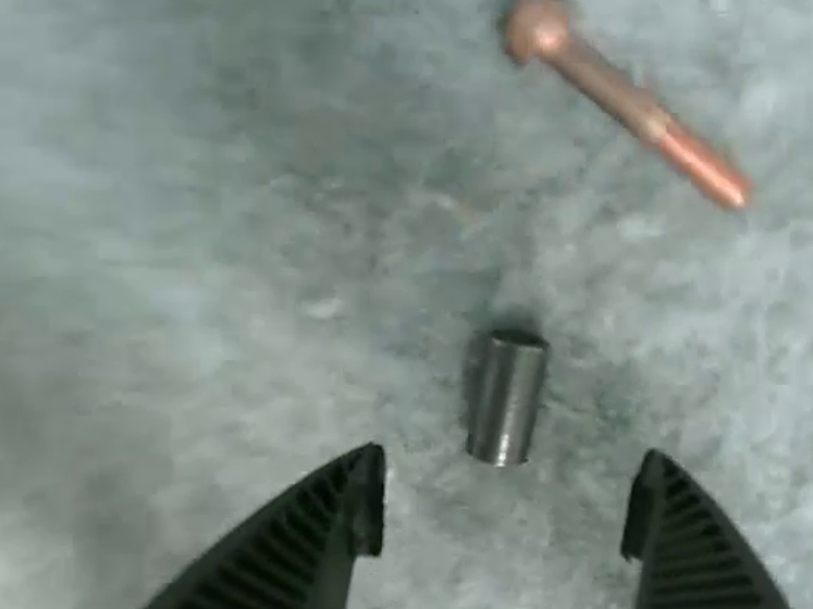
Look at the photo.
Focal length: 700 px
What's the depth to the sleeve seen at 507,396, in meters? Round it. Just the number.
0.18

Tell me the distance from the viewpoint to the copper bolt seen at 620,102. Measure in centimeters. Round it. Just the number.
17

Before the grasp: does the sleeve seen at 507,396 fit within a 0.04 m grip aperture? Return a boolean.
true

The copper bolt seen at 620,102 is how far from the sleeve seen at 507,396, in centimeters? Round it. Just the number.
8

